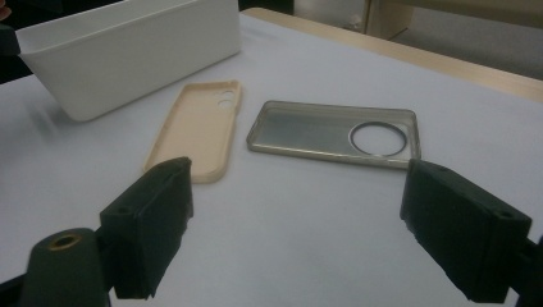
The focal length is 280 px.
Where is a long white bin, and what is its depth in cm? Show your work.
Pixel: (131, 54)
Edges: (39, 78), (239, 23)
Apparent size = √((239 - 39)² + (78 - 23)²) = 207 px
Real size ≈ 25.8 cm
Depth = focal length · real size / apparent size = 280 · 25.8 / 207 = 34.9 cm
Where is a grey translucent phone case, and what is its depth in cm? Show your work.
Pixel: (333, 133)
Edges: (254, 123), (419, 141)
Apparent size = √((419 - 254)² + (141 - 123)²) = 166 px
Real size ≈ 17.4 cm
Depth = focal length · real size / apparent size = 280 · 17.4 / 166 = 29.3 cm
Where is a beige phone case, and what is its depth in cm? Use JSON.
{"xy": [197, 129], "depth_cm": 31.8}
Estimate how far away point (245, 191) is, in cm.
25.2
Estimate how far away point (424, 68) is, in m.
0.378
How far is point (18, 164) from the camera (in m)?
0.300
